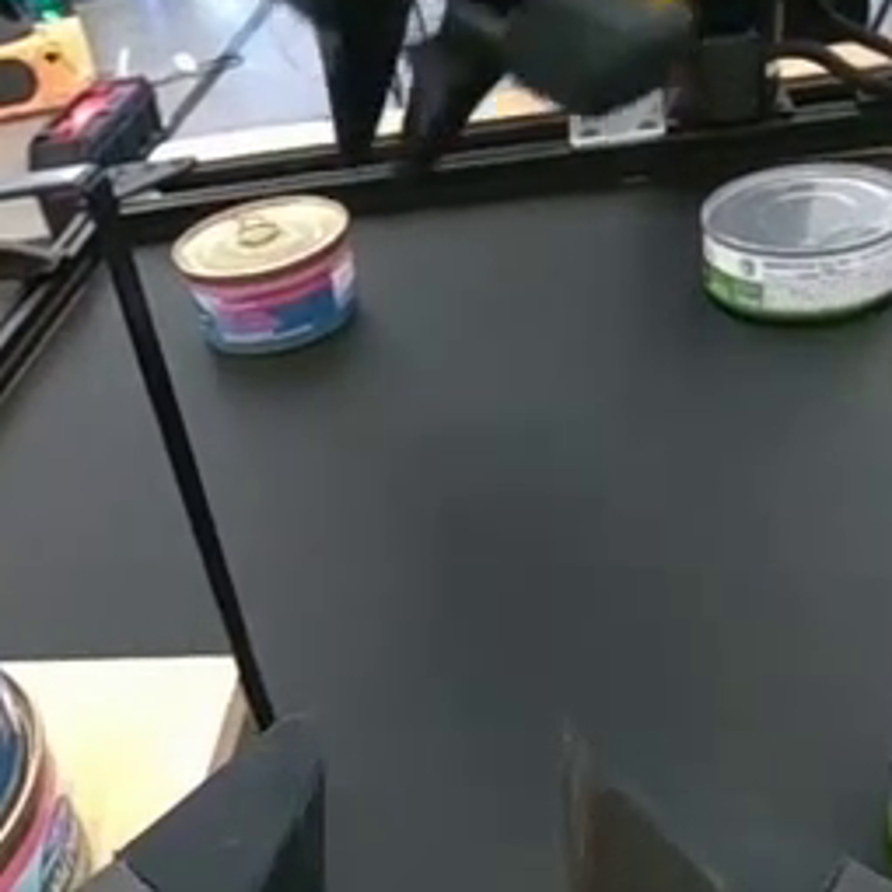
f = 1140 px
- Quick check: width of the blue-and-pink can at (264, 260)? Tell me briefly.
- The span of the blue-and-pink can at (264, 260) from edge to edge is 78 mm.
